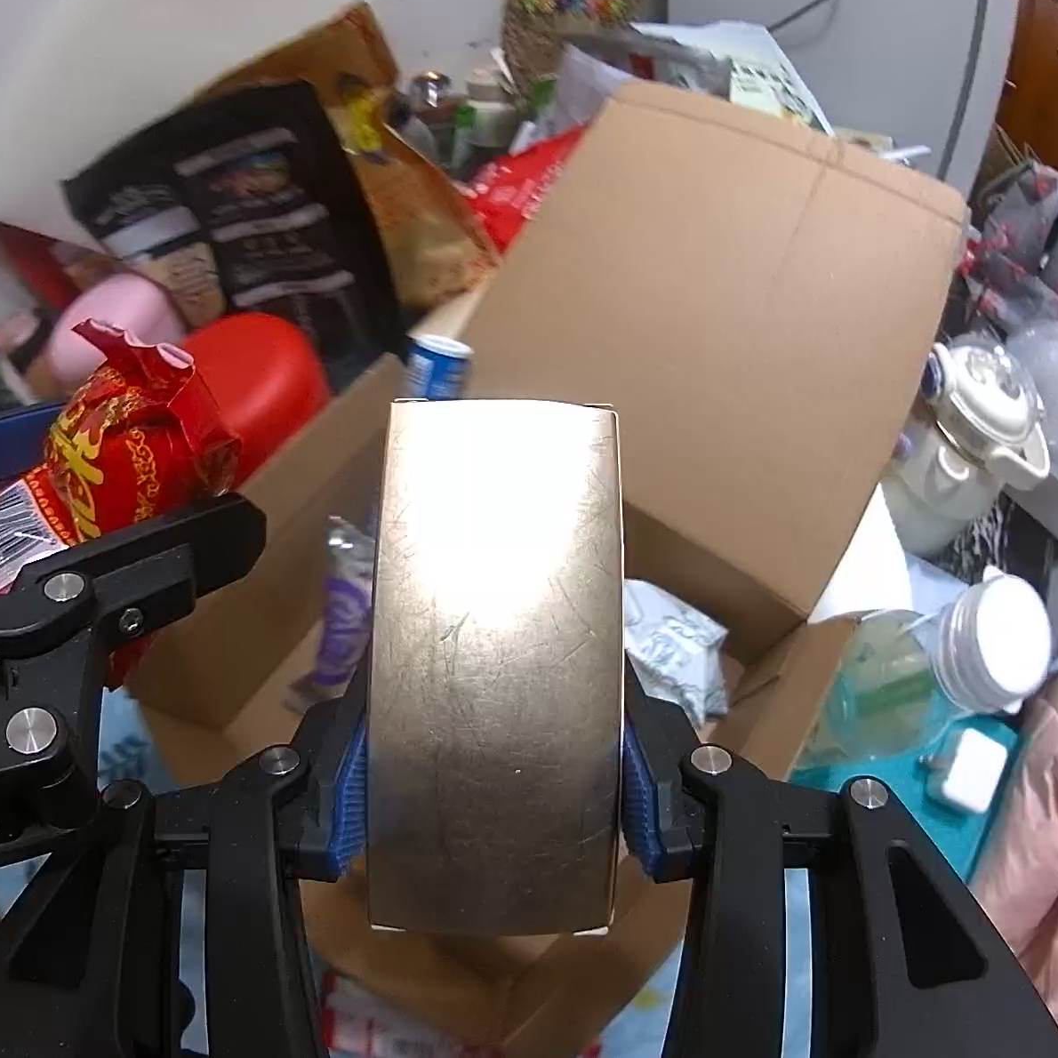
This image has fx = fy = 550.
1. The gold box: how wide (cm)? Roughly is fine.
I'd estimate 4 cm.
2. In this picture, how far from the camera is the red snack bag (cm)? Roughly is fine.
I'd say 9 cm.
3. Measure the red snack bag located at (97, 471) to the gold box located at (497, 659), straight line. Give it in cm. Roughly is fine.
roughly 9 cm
